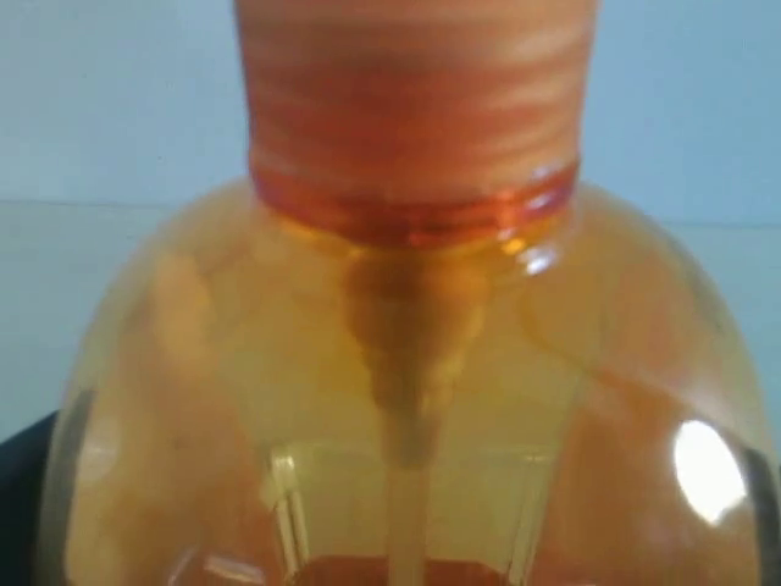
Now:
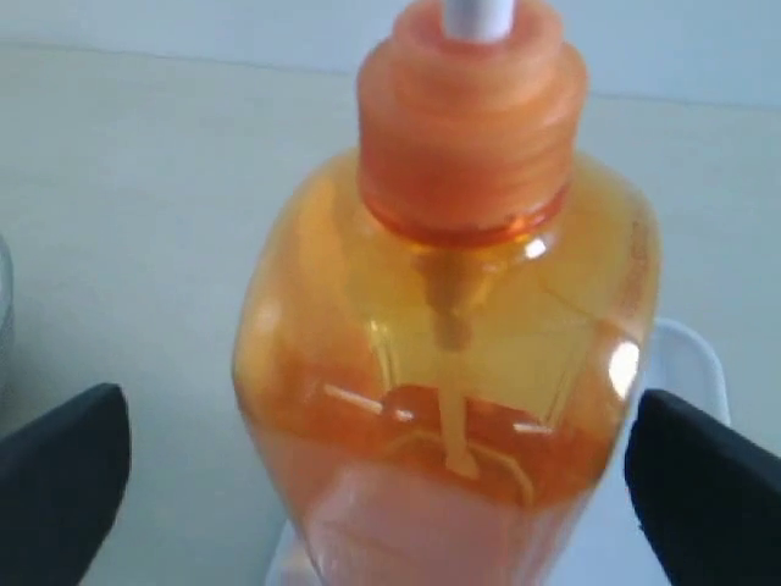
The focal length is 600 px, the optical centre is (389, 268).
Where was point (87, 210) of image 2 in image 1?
out of view
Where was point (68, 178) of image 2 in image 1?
out of view
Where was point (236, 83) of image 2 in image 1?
[103, 213]
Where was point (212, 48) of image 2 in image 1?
[76, 176]
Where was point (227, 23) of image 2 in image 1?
[93, 149]
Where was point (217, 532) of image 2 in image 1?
out of view
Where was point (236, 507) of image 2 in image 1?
out of view
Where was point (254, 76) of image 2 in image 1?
[125, 204]
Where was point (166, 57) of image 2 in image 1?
[21, 190]
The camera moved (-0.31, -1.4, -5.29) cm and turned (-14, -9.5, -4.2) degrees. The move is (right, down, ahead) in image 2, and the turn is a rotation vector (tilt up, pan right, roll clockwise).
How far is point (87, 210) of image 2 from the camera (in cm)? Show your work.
Match in image 1: out of view, so can't triangulate
Depth by eye ≈ 44.9 cm
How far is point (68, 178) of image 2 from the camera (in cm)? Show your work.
Match in image 1: out of view, so can't triangulate
Depth by eye ≈ 47.8 cm
